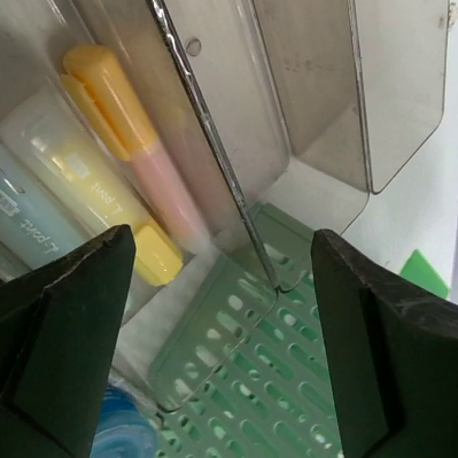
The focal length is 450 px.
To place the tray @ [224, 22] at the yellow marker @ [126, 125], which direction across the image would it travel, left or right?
left
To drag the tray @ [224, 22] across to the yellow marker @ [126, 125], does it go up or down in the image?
down
